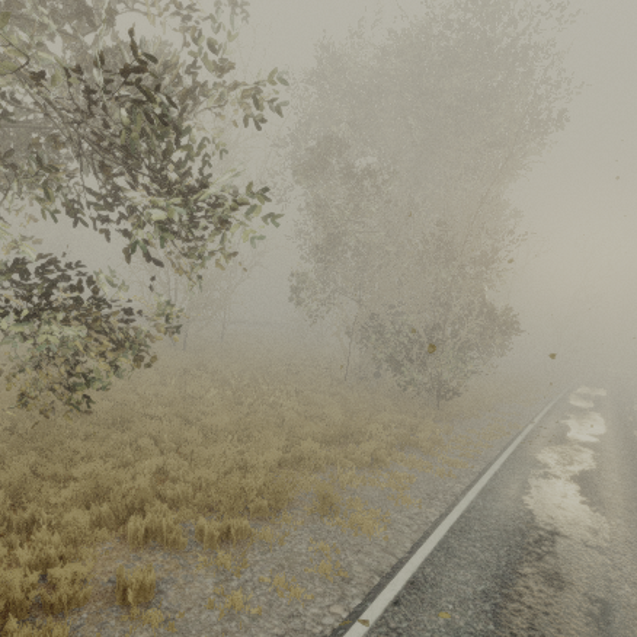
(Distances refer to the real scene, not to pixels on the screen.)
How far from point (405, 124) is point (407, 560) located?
1911cm

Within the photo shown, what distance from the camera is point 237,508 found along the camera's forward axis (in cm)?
723

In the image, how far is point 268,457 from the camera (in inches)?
355

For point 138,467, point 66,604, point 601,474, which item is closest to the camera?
point 66,604

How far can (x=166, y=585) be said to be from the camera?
17.3 feet

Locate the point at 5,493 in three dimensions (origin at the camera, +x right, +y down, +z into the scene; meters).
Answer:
(-4.42, 2.47, 6.12)

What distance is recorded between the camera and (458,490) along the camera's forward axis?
1016 centimetres

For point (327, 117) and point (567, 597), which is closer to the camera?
point (567, 597)

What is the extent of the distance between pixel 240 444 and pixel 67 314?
478 cm

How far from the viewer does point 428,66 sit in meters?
19.8

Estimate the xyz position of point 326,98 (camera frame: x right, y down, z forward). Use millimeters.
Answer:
(279, -9605, 21818)

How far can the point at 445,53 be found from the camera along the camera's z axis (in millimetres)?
19407

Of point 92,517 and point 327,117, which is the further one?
point 327,117

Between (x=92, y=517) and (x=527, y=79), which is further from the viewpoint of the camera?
(x=527, y=79)

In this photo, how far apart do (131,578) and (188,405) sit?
8.86 metres

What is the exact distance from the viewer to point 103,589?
5.01 metres

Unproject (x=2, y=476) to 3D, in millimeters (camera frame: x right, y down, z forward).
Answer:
(-4671, 2336, 6442)

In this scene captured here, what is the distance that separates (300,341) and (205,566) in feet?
108

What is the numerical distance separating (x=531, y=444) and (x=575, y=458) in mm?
1418

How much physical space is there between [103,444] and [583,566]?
874cm

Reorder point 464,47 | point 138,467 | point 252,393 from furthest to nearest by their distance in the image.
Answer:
1. point 464,47
2. point 252,393
3. point 138,467

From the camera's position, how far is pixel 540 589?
617cm
